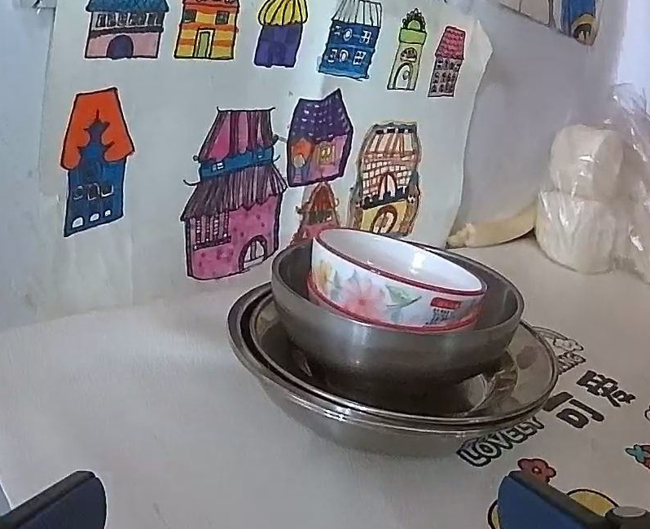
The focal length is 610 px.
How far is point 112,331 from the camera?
32.3 centimetres

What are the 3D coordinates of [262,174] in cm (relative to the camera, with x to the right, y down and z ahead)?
(-4.1, -5.9, 39.9)

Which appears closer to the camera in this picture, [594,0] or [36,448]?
[36,448]

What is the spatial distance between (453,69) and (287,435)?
36.0cm

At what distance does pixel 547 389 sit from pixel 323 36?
0.263m

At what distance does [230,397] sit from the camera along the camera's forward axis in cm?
28.5

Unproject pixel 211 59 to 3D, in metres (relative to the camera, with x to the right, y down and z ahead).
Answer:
(-0.065, -0.122, 0.341)

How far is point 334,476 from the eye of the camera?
23.9cm

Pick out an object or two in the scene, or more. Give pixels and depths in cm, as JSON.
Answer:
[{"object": "steel bowl", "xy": [376, 340], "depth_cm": 25.7}, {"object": "wide steel plate", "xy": [527, 376], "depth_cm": 29.0}]

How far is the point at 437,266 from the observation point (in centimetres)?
31.4

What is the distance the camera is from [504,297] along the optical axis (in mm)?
296

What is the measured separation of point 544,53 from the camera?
589mm

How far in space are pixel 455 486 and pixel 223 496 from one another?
0.323 feet

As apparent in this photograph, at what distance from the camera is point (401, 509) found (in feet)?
0.739

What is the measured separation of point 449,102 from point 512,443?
0.321 meters

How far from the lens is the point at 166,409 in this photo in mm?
266

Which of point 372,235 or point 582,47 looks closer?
point 372,235

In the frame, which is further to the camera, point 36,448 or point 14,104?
point 14,104
